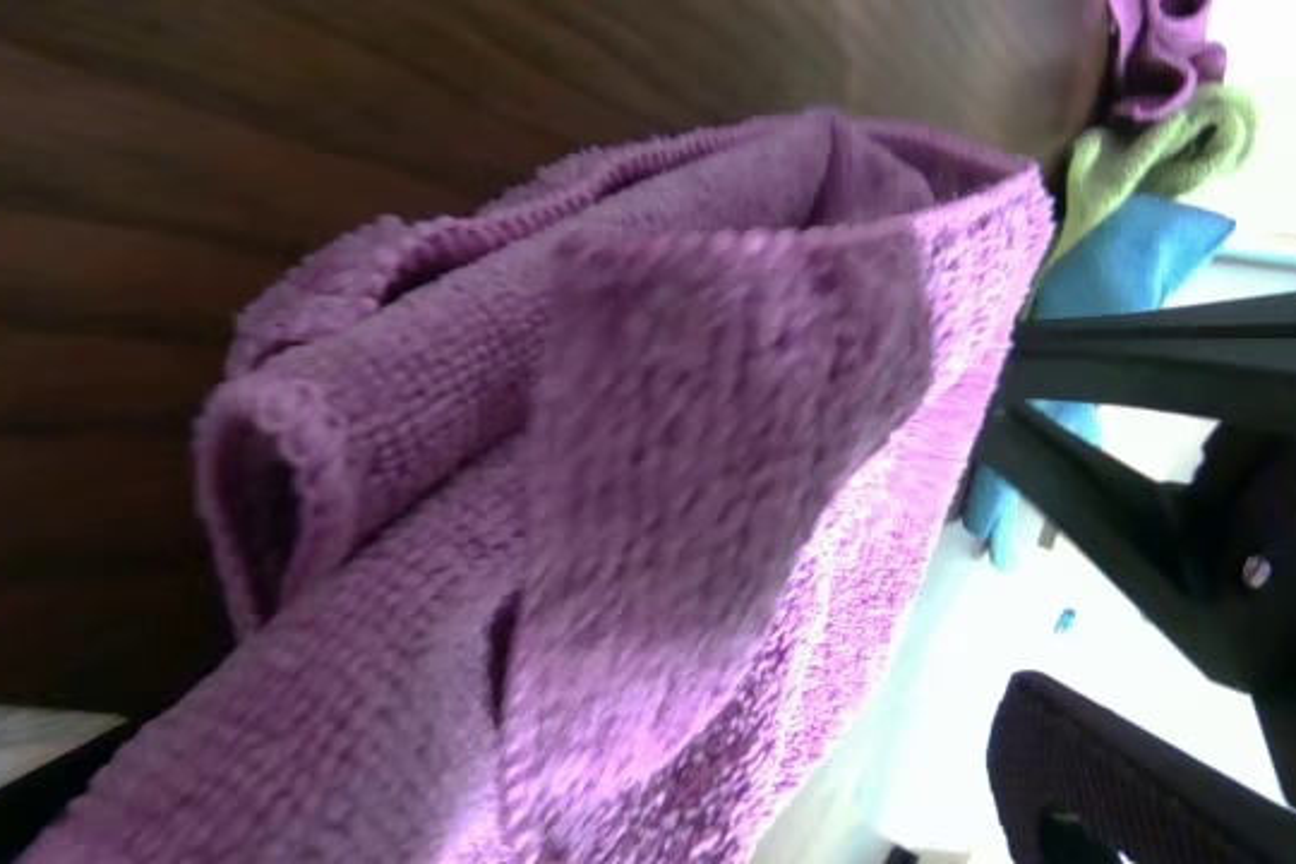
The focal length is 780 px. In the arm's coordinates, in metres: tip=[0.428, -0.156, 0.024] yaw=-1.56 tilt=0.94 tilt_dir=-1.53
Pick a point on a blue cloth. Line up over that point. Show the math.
Blue cloth: at (1131, 262)
Going straight down, the gripper lands at: (619, 709)
Offset right in the image ≈ 0.412 m
Offset up in the image ≈ -0.013 m (as if seen from straight overhead; perspective puts the point's pixel above the landing spot)
Image right, in the arm's axes = (cos(yaw), sin(yaw)) = (cos(-1.56), sin(-1.56)) = (0.011, -1.000)
Image up, in the arm's axes = (-sin(yaw), cos(yaw)) = (1.000, 0.011)
Move = offset right × image right + offset up × image up = 0.412 × (0.011, -1.000) + (-0.013) × (1.000, 0.011) = (-0.008, -0.412) m
Target = tip + move = (0.428, -0.156) + (-0.008, -0.412) = (0.420, -0.568) m
Distance to move = √((-0.008)² + (-0.412)²) = 0.412 m
Already lined up (within 0.02 m)? 0.412 ≥ 0.02, so no
